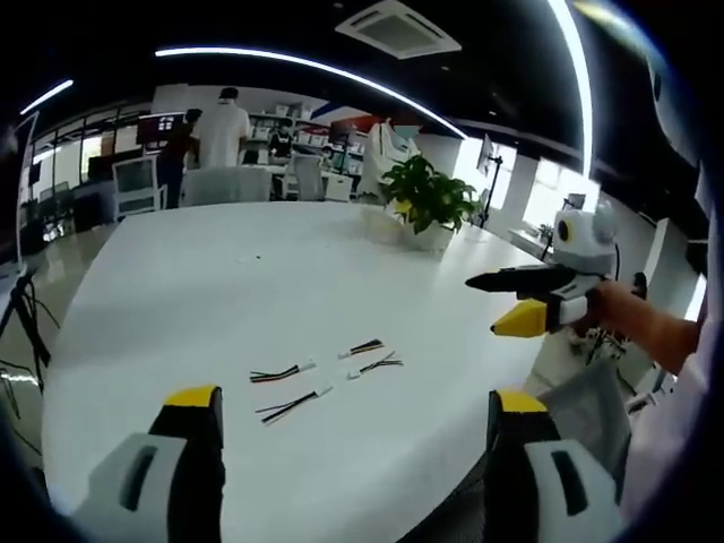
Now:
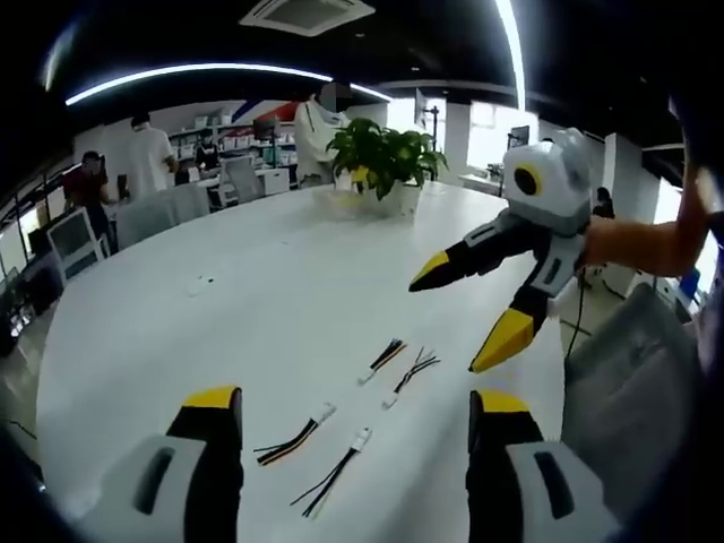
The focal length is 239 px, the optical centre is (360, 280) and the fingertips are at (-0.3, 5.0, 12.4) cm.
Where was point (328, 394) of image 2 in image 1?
[313, 353]
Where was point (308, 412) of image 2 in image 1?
[296, 360]
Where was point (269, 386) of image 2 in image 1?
[268, 342]
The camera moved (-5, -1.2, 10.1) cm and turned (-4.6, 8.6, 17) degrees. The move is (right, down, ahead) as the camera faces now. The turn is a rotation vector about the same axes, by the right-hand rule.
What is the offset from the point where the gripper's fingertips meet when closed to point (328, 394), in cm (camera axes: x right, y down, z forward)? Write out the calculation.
Match in image 1: (313, 353)
Lens distortion: too large to triangulate
Depth ~ 22.1 cm
Right of the camera ~ -3.3 cm
Down from the camera ~ 11.5 cm
From the fingertips = (right, down, depth) - fingertips = (-3.3, 11.5, 22.1) - (-0.3, 5.0, 12.4) = (-3.0, 6.5, 9.7) cm
Would closing now pinch that exact spot? no
